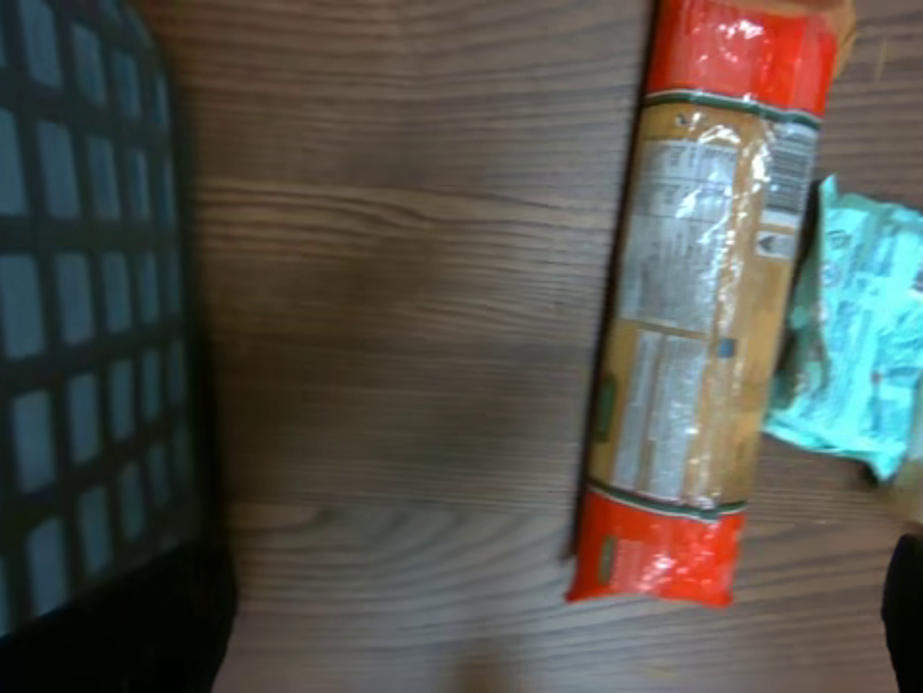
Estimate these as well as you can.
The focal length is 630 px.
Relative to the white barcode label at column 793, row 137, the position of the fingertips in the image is lower.
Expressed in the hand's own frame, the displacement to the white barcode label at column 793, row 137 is 0.11 meters to the right, 0.04 meters up and 0.21 meters forward.
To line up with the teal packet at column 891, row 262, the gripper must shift right.
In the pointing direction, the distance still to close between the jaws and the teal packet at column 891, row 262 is 0.21 meters.
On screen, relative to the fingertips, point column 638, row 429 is higher.
